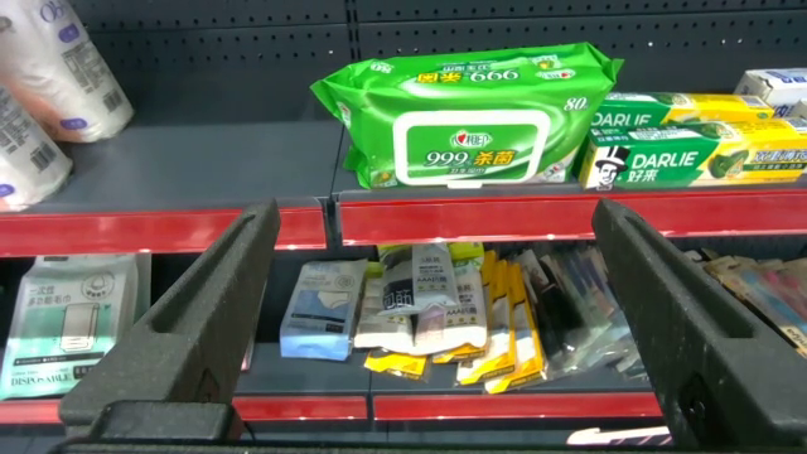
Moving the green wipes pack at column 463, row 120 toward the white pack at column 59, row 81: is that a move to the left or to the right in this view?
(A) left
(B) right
A
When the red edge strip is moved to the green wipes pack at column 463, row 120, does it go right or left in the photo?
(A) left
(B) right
B
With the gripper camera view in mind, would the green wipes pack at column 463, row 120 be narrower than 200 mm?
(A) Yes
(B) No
A
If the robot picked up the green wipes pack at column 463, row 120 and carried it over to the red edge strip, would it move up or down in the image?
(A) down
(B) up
A
